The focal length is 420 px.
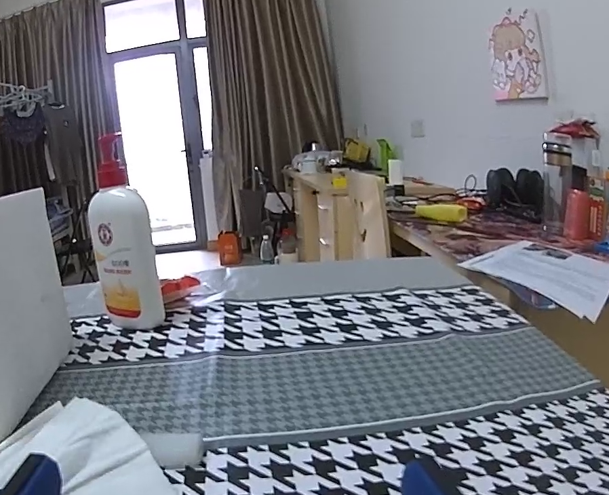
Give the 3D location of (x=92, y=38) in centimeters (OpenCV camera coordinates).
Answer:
(-180.3, -206.7, 317.5)

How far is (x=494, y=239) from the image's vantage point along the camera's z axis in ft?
2.496

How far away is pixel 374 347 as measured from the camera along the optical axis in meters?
0.346

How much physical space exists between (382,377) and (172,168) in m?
3.719

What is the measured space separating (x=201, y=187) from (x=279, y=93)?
3.695 ft

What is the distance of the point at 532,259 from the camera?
24.21 inches

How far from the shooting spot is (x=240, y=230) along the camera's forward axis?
3509 millimetres

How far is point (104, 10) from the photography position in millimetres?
3199

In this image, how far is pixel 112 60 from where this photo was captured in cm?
338.5

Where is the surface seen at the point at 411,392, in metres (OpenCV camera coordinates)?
(0.079, 0.098, 0.277)

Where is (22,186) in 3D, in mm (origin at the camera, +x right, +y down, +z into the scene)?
(-2613, -729, 3292)

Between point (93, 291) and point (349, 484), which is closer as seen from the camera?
point (349, 484)

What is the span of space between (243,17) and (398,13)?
1.821m

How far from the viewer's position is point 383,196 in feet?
2.975

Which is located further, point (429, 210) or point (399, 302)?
point (429, 210)

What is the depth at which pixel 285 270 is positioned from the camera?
1.856 ft

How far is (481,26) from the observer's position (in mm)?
1294

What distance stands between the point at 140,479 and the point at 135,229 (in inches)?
9.50

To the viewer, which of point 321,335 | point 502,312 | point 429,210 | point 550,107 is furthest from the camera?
point 550,107

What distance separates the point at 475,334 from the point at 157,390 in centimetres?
28.7

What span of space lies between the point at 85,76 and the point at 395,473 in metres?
4.005

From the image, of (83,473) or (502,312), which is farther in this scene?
(502,312)

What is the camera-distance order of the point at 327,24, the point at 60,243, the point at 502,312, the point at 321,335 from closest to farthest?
1. the point at 321,335
2. the point at 502,312
3. the point at 60,243
4. the point at 327,24
